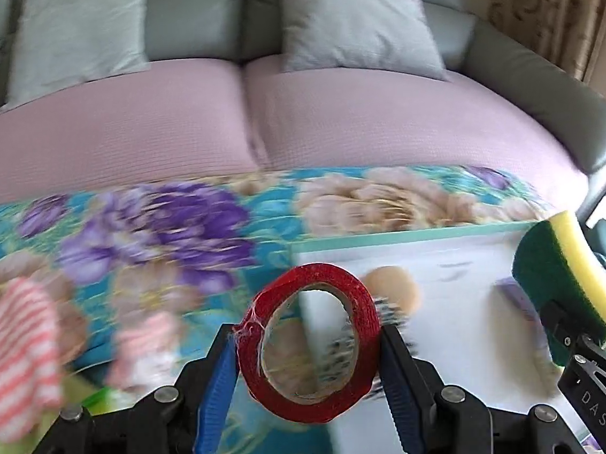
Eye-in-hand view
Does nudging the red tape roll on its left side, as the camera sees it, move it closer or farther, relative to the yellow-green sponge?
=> Closer
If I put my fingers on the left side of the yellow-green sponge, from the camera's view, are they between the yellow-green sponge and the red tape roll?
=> Yes
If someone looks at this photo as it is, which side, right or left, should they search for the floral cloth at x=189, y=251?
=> Left
